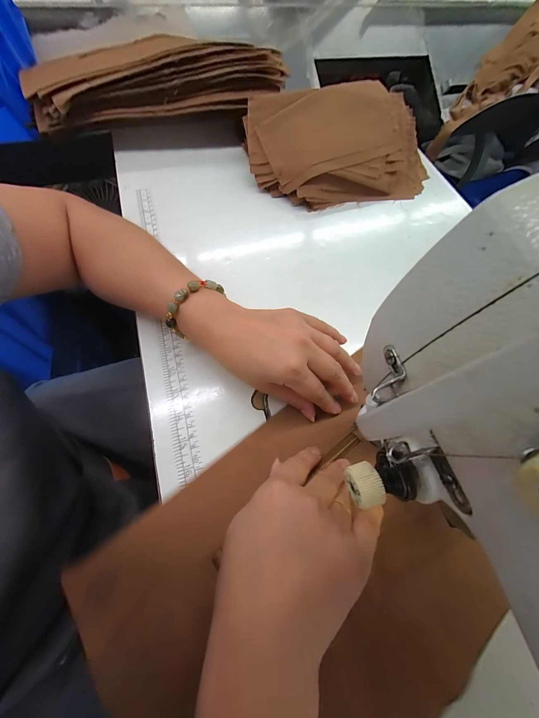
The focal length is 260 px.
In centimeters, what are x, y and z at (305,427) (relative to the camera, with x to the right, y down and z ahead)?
(3.6, 6.9, 25.7)

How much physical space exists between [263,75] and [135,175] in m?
0.243

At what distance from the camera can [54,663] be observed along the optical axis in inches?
10.52

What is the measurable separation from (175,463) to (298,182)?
403 mm

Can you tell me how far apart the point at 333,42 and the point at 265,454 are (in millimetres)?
966

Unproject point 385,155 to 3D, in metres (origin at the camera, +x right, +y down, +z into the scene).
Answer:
(0.177, -0.310, 0.390)

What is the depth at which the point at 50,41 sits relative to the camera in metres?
0.501

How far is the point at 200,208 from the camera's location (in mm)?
408

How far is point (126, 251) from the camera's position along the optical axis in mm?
253

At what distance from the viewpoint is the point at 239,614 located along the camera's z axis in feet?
0.435

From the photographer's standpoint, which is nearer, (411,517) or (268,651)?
(268,651)

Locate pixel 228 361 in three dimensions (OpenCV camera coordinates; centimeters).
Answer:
(-3.8, 0.2, 23.9)

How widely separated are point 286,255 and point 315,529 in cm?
40.9

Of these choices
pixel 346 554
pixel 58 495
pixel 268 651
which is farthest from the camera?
pixel 58 495

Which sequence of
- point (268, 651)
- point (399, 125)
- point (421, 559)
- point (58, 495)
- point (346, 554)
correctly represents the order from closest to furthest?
point (268, 651)
point (346, 554)
point (421, 559)
point (58, 495)
point (399, 125)

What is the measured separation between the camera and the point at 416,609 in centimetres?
19.4

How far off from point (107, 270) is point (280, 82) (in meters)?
0.401

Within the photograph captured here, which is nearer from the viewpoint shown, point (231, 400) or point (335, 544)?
point (335, 544)

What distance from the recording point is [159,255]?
0.262 meters

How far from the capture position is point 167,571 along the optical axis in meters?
0.201

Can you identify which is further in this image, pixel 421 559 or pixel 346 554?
pixel 421 559

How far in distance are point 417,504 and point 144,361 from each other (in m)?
0.307

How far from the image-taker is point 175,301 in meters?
0.240
